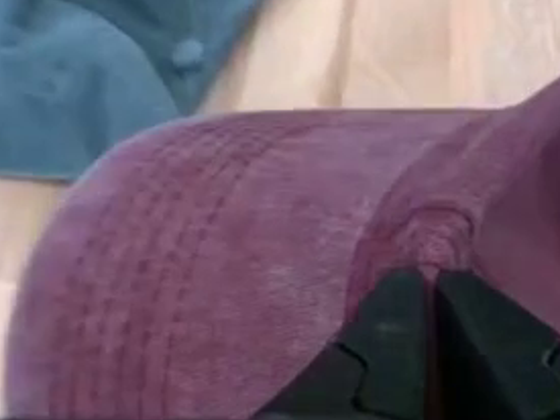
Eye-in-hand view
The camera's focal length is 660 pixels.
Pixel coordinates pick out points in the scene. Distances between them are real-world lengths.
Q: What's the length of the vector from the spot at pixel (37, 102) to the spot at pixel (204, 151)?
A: Roughly 150 mm.
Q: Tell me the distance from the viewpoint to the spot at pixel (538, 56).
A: Roughly 271 mm.
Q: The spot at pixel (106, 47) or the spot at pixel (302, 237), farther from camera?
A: The spot at pixel (106, 47).
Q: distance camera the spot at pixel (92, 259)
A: Roughly 136 mm.
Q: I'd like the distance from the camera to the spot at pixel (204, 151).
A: Roughly 145 mm.
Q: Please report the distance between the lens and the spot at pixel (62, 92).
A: Roughly 260 mm.
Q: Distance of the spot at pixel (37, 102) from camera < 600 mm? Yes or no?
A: Yes.
